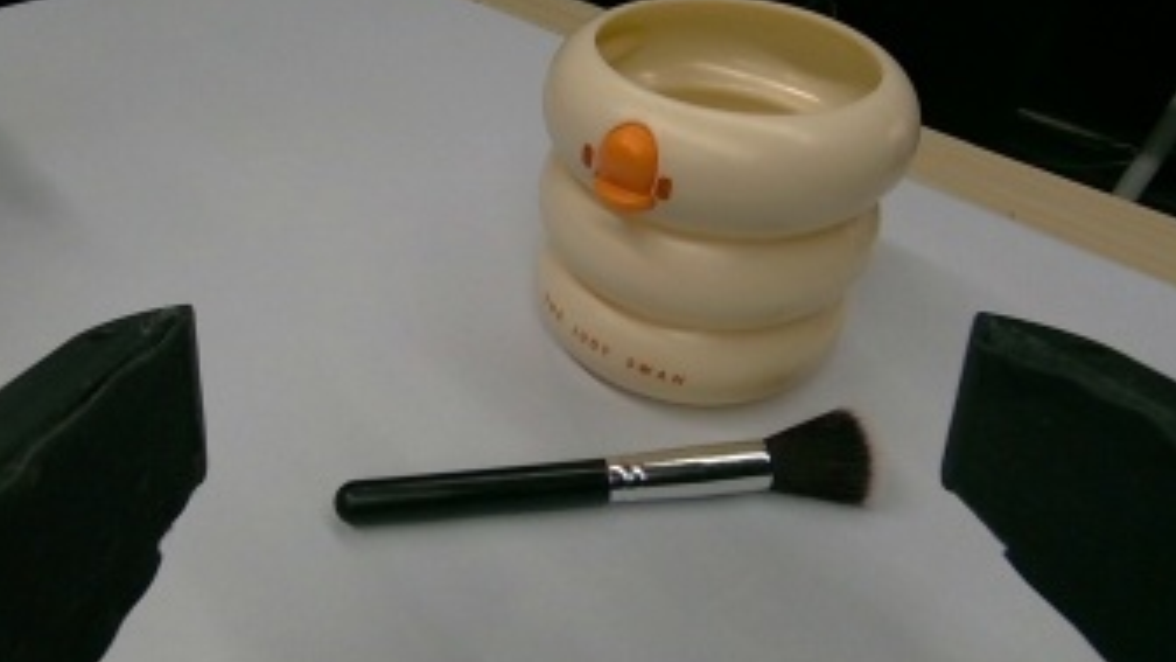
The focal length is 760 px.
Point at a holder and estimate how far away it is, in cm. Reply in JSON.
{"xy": [726, 197], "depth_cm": 18.5}
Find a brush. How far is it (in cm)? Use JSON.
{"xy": [607, 478], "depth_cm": 20.8}
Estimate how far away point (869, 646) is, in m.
0.180
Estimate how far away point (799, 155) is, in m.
0.182
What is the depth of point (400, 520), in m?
0.208
